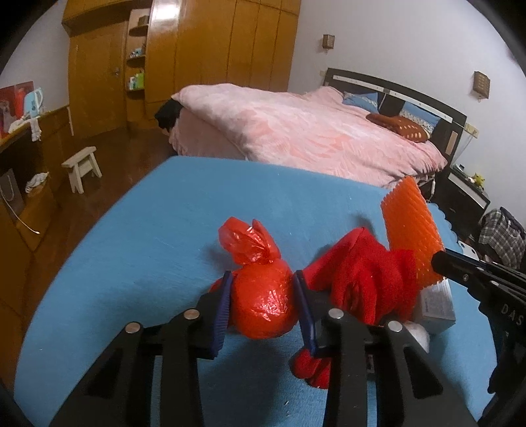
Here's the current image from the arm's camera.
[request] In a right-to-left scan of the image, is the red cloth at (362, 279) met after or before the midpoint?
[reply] before
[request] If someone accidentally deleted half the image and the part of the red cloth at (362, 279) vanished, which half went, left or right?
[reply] right
